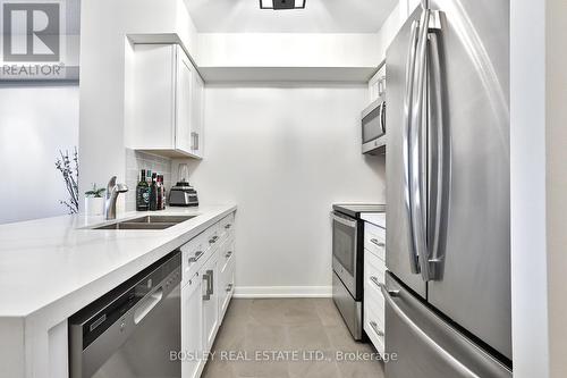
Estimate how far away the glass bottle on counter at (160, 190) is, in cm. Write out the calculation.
Edges: (160, 175), (160, 209)
True span ≈ 27.8 cm
Span in the image = 209 − 175 = 34 px
Focal length ≈ 300 px
Depth = focal length × true span / span in the image = 300 × 27.8 / 34 = 245.3 cm
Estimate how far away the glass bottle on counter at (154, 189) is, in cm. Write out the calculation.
Edges: (153, 172), (153, 210)
True span ≈ 29.7 cm
Span in the image = 210 − 172 = 38 px
Depth = focal length × true span / span in the image = 300 × 29.7 / 38 = 234.5 cm
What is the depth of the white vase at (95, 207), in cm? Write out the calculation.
Edges: (84, 205), (104, 205)
True span ≈ 11.9 cm
Span in the image = 104 − 84 = 20 px
Depth = focal length × true span / span in the image = 300 × 11.9 / 20 = 178.5 cm
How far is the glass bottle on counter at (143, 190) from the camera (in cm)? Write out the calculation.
Edges: (142, 169), (142, 211)
True span ≈ 31.7 cm
Span in the image = 211 − 169 = 42 px
Depth = focal length × true span / span in the image = 300 × 31.7 / 42 = 226.4 cm
